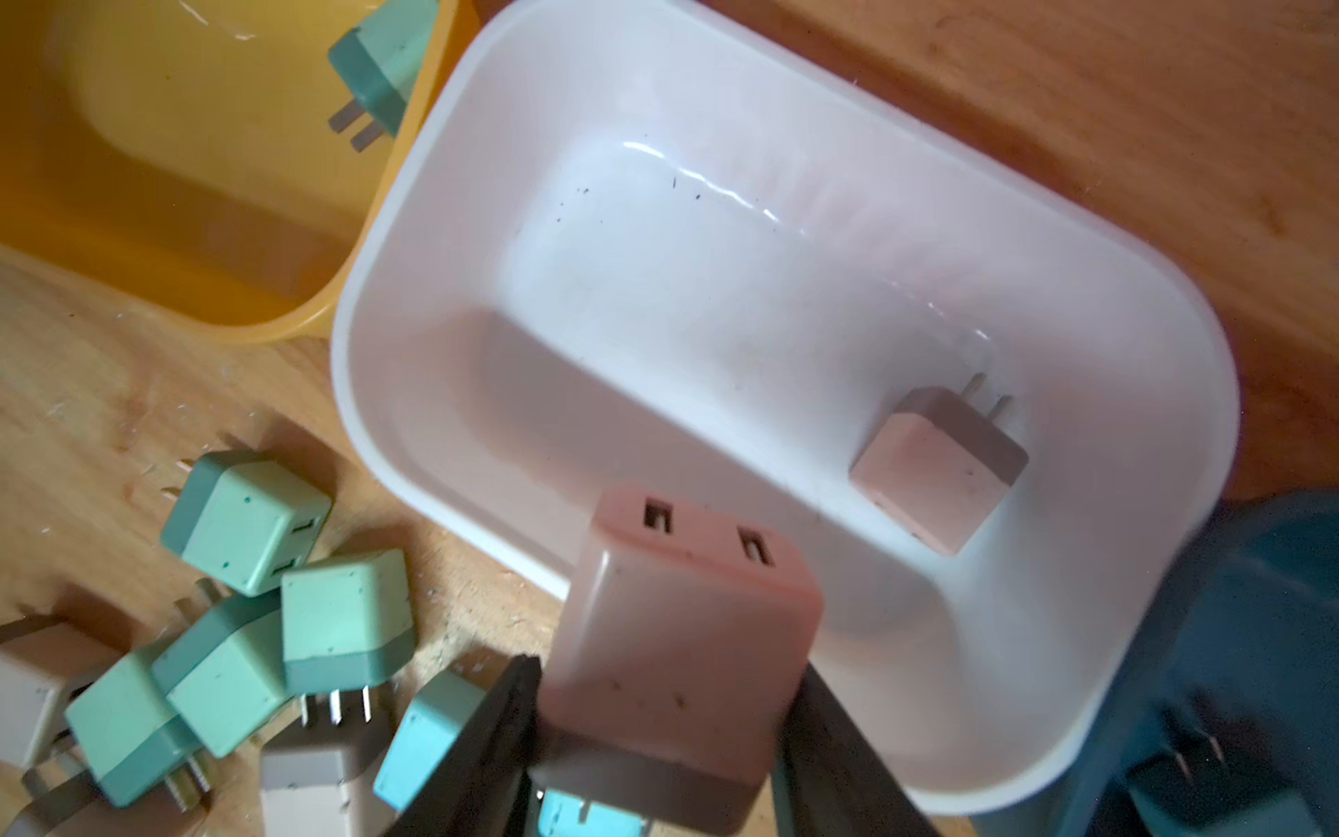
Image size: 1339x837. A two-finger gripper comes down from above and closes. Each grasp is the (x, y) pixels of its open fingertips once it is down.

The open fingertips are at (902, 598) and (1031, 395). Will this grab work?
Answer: No

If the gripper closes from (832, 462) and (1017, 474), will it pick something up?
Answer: No

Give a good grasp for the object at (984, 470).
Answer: [[879, 550], [967, 384]]

